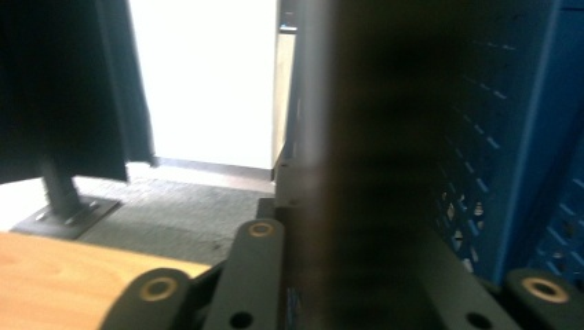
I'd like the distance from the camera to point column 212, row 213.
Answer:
Around 1.456 m.
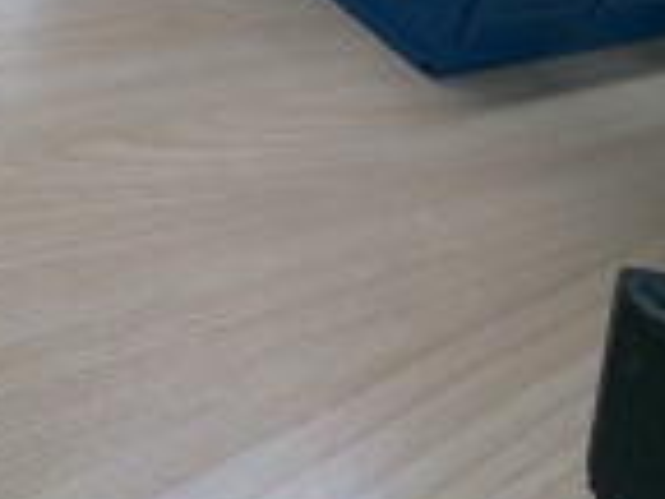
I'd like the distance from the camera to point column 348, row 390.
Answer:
Around 0.239 m.
